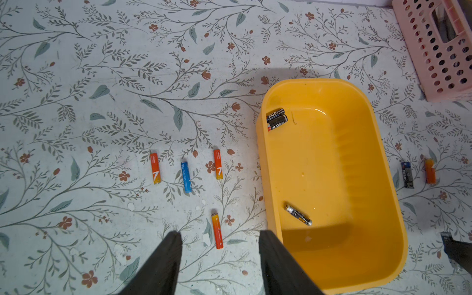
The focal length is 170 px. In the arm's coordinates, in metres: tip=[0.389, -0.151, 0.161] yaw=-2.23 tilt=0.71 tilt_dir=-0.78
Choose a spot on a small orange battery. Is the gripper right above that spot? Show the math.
Small orange battery: pixel (217, 228)
Spot straight below the gripper: (214, 208)
Gap right in the image ≈ 0.003 m
Gap up in the image ≈ -0.025 m
Image right, in the arm's axes = (cos(yaw), sin(yaw)) = (cos(-2.23), sin(-2.23)) = (-0.612, -0.790)
Image up, in the arm's axes = (-sin(yaw), cos(yaw)) = (0.790, -0.612)
Move = gap right × image right + gap up × image up = 0.003 × (-0.612, -0.790) + (-0.025) × (0.790, -0.612) = (-0.022, 0.013) m
New position = tip + move = (0.389, -0.151) + (-0.022, 0.013) = (0.367, -0.138) m
Distance to move = √((-0.022)² + 0.013²) = 0.026 m
Lined up (within 0.02 m)? 0.026 ≥ 0.02, so no
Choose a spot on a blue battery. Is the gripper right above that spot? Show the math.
Blue battery: pixel (187, 184)
Spot straight below the gripper: (214, 208)
Gap right in the image ≈ -0.039 m
Gap up in the image ≈ 0.031 m
Image right, in the arm's axes = (cos(yaw), sin(yaw)) = (cos(-2.23), sin(-2.23)) = (-0.612, -0.790)
Image up, in the arm's axes = (-sin(yaw), cos(yaw)) = (0.790, -0.612)
Move = gap right × image right + gap up × image up = -0.039 × (-0.612, -0.790) + 0.031 × (0.790, -0.612) = (0.048, 0.012) m
New position = tip + move = (0.389, -0.151) + (0.048, 0.012) = (0.437, -0.139) m
Distance to move = √(0.048² + 0.012²) = 0.049 m
Lined up (within 0.02 m)? 0.049 ≥ 0.02, so no
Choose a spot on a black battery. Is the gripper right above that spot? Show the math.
Black battery: pixel (279, 120)
Spot straight below the gripper: (214, 208)
Gap right in the image ≈ 0.102 m
Gap up in the image ≈ 0.127 m
Image right, in the arm's axes = (cos(yaw), sin(yaw)) = (cos(-2.23), sin(-2.23)) = (-0.612, -0.790)
Image up, in the arm's axes = (-sin(yaw), cos(yaw)) = (0.790, -0.612)
Move = gap right × image right + gap up × image up = 0.102 × (-0.612, -0.790) + 0.127 × (0.790, -0.612) = (0.038, -0.158) m
New position = tip + move = (0.389, -0.151) + (0.038, -0.158) = (0.427, -0.309) m
Distance to move = √(0.038² + (-0.158)²) = 0.163 m
Lined up (within 0.02 m)? 0.163 ≥ 0.02, so no
